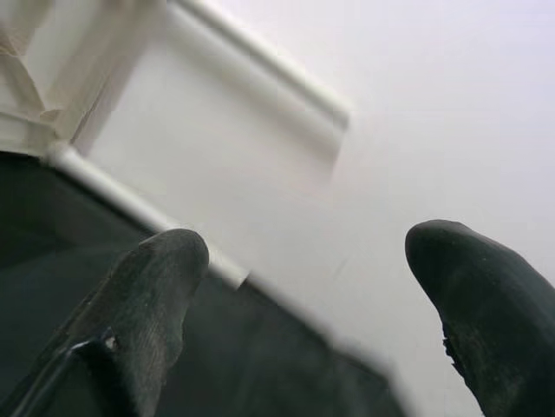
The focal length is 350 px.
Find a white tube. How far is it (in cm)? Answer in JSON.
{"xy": [212, 17], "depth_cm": 52.1}
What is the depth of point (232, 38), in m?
0.54
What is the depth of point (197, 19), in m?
0.54
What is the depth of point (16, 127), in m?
0.45
